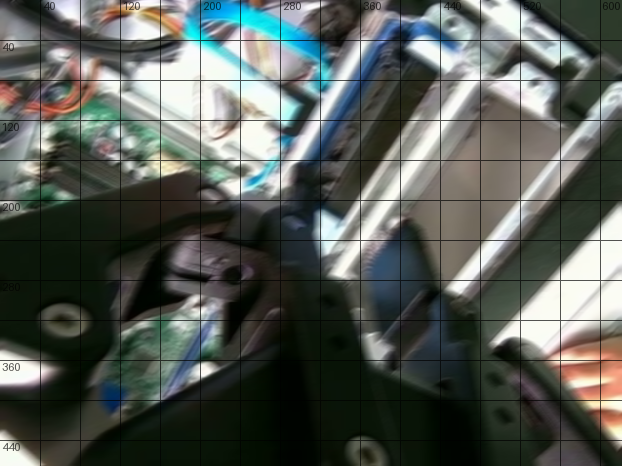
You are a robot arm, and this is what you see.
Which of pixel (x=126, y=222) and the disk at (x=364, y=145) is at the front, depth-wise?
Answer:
Pixel (x=126, y=222), I think.
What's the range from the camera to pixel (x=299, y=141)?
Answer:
Somewhere near 19.0 centimeters.
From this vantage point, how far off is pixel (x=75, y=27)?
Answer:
24.2 centimeters from the camera.
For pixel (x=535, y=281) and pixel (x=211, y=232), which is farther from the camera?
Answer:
I'd go with pixel (x=535, y=281).
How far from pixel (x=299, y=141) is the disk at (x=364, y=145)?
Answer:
Around 2.6 centimeters.
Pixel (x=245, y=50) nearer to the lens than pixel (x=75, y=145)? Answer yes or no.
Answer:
yes
